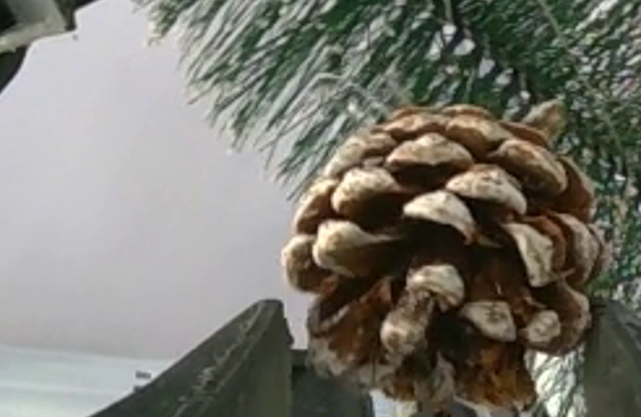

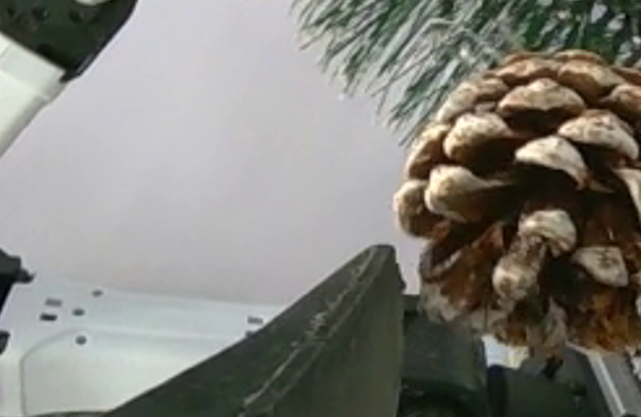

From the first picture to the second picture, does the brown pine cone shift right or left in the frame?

right

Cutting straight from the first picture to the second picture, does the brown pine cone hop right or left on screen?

right

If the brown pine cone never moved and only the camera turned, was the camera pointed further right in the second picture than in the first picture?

no

